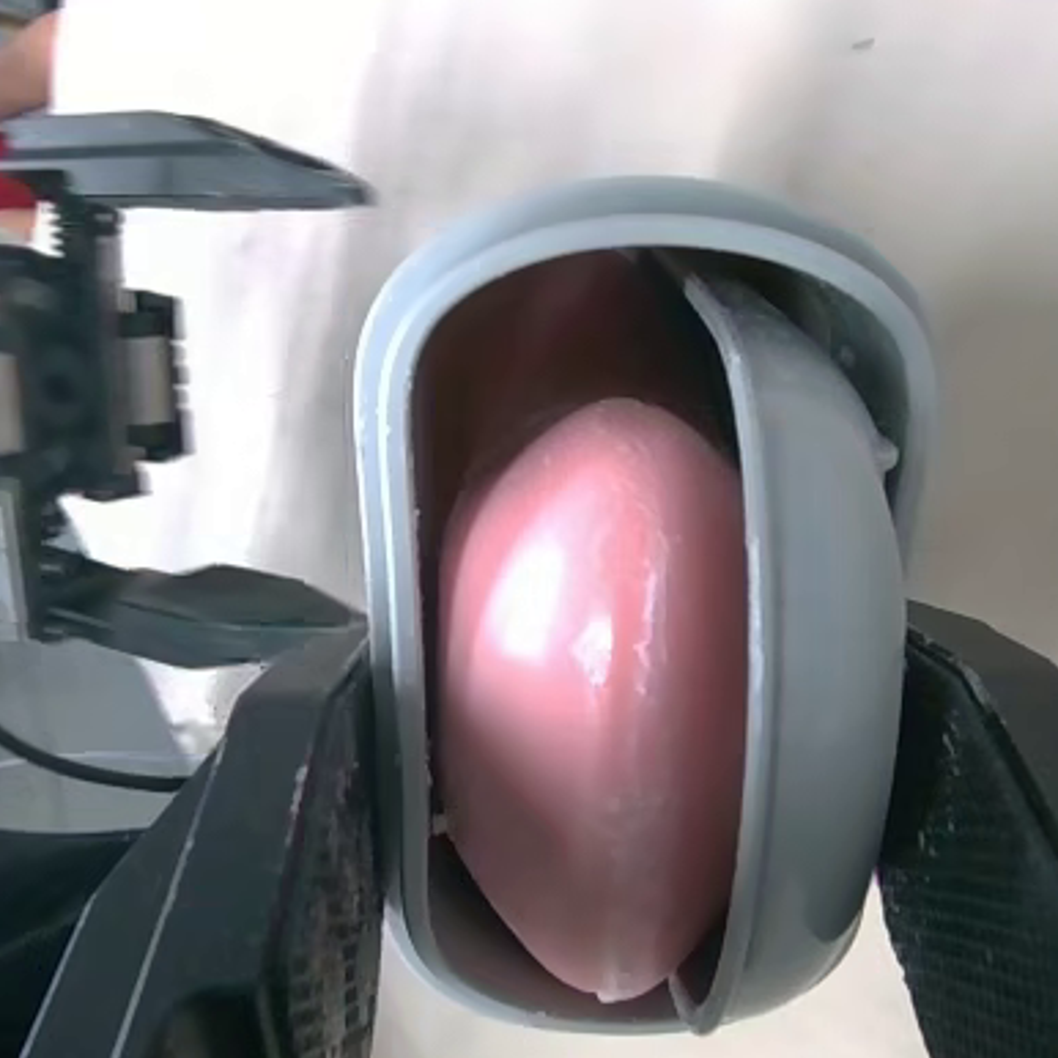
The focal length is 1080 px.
The width across the pink soap bar located at (593, 675) works out to 2.2 cm.
The true length of the pink soap bar located at (593, 675), not its pixel size, is 4.1 cm.
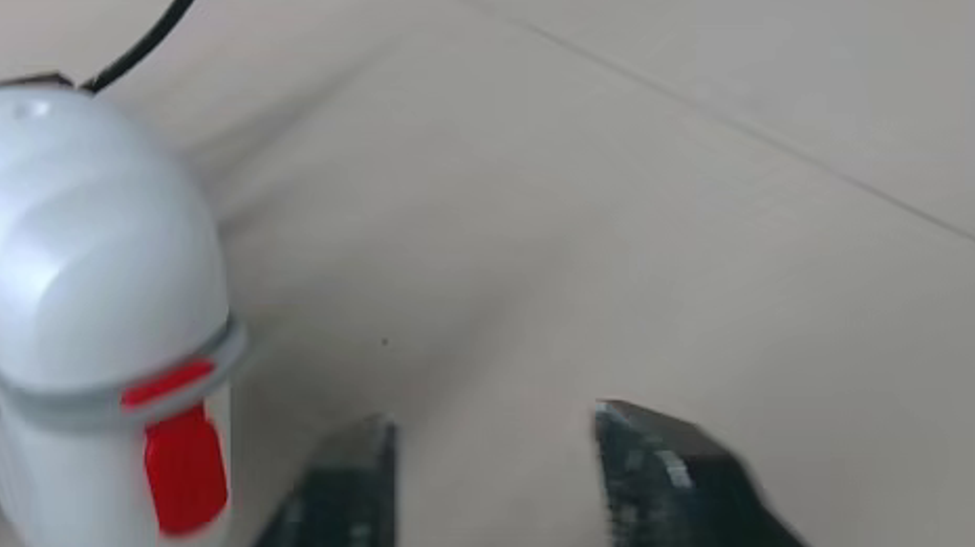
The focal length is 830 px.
The width across the red latch located at (185, 466) works out to 1.4 cm.
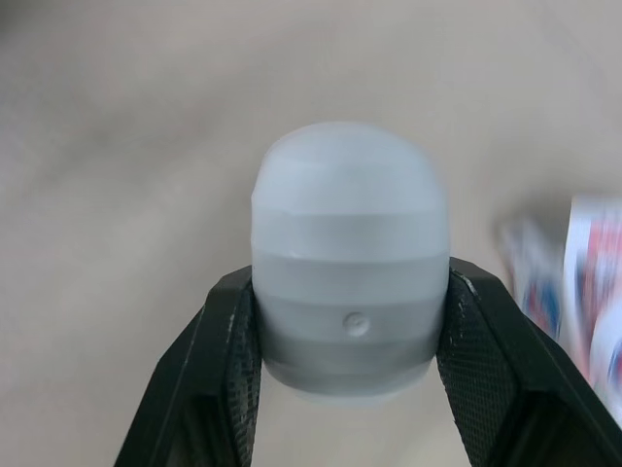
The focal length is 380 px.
The width across the whitish lid located at (347, 282) works out to 4.1 cm.
